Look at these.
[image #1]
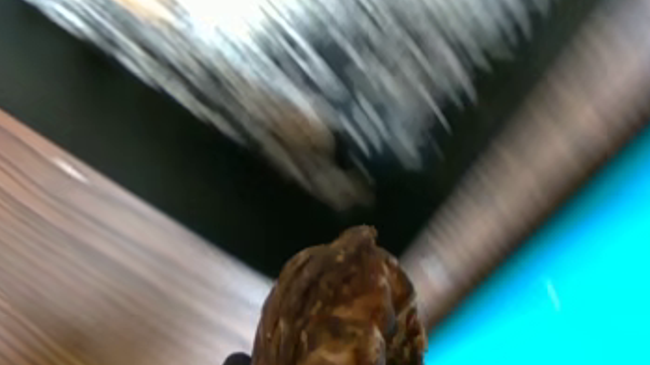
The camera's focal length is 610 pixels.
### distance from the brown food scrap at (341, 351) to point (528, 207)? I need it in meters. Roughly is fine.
0.12 metres.

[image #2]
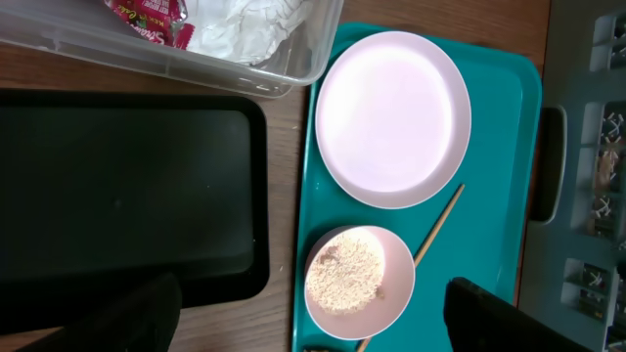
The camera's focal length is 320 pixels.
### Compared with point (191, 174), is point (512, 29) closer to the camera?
No.

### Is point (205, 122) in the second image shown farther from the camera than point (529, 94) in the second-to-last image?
Yes.

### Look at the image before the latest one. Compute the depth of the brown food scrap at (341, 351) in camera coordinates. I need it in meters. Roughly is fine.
0.07 metres.

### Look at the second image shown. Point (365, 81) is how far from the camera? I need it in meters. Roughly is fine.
0.33 metres.

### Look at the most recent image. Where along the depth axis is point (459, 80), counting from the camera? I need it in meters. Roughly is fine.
0.35 metres.

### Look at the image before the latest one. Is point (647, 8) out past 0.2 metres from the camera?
No.

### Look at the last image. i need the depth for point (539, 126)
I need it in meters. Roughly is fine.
0.42 metres.

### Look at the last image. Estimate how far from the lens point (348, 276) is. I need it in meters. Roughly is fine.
0.34 metres.

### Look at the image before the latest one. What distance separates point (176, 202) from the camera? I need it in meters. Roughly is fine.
0.19 metres.

